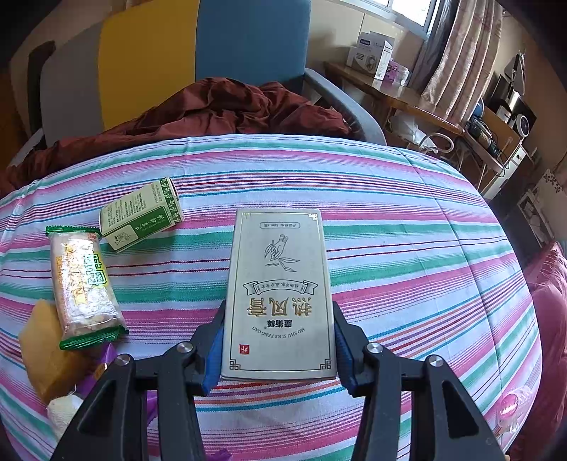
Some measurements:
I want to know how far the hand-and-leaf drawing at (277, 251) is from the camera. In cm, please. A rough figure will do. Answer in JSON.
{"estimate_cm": 11}

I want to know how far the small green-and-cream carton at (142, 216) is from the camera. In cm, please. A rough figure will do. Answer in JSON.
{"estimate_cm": 14}

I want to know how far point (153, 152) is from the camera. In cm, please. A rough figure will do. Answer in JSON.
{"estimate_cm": 22}

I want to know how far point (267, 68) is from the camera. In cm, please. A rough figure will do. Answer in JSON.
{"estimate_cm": 54}

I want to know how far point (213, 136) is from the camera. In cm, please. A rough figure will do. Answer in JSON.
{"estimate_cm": 26}

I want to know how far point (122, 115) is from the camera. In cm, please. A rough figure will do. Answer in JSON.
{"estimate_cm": 52}

